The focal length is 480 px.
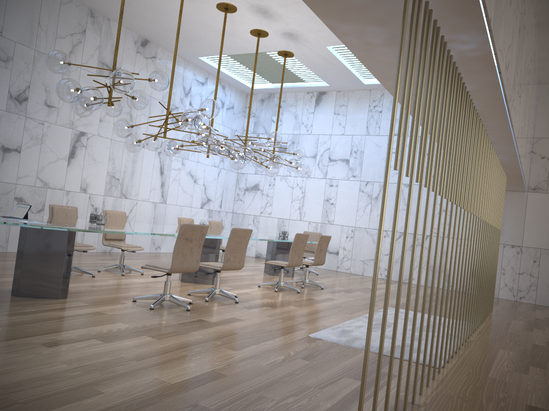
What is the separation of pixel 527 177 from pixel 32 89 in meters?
10.1

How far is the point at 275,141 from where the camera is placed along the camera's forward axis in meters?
8.28

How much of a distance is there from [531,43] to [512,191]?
4.87m

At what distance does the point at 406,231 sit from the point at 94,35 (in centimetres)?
920

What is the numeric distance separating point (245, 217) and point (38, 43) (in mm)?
7478

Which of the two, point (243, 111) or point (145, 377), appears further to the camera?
point (243, 111)

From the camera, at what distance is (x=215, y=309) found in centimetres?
574

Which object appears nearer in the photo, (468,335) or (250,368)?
(250,368)

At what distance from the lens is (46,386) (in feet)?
9.24

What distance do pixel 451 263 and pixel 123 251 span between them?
215 inches

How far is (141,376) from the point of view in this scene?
125 inches

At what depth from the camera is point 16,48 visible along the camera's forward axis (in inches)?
333

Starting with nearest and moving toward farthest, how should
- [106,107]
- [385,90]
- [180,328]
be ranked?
[180,328]
[106,107]
[385,90]

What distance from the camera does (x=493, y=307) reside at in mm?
9066

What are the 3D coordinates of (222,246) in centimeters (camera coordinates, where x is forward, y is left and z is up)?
(1020, 112, -89)

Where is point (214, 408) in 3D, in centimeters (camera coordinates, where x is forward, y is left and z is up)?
(279, 35, -119)

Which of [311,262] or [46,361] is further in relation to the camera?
[311,262]

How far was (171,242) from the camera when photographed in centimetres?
1243

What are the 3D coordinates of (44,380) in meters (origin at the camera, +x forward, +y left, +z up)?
(2.91, 1.41, -1.07)

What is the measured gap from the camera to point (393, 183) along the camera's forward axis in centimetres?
1237

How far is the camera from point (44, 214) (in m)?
9.21

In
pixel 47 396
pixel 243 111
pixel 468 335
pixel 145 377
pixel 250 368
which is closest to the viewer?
pixel 47 396

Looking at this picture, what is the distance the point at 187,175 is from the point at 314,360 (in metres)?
9.36
